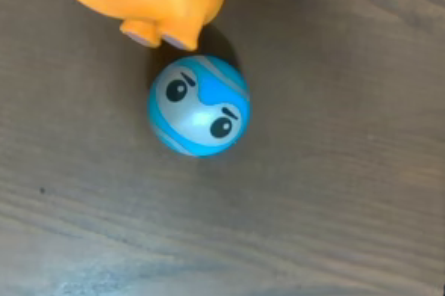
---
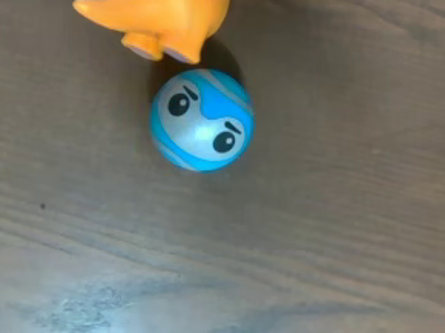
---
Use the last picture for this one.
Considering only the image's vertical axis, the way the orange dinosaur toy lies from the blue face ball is up.
